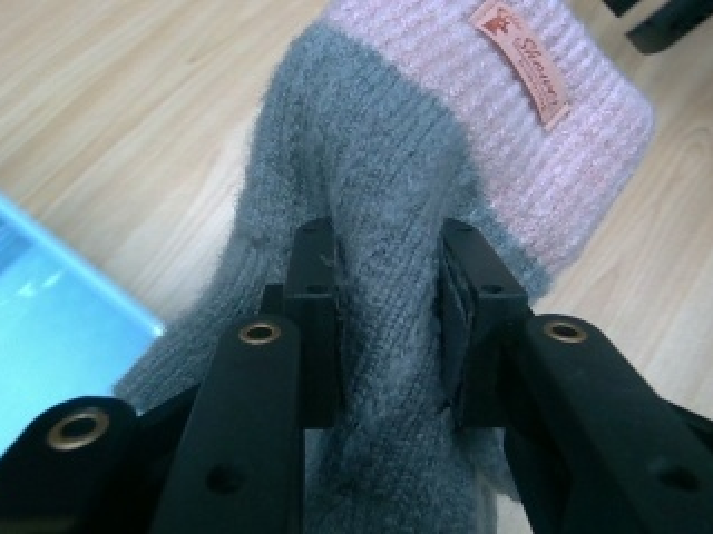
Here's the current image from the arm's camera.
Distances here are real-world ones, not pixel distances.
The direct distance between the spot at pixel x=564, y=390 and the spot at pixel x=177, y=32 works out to 14.4 inches.
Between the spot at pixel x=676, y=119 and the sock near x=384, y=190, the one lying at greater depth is the spot at pixel x=676, y=119.
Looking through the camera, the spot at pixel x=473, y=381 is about 3.3 inches away.
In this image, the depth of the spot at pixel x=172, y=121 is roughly 12.3 inches.
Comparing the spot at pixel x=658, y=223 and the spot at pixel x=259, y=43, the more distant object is the spot at pixel x=259, y=43.
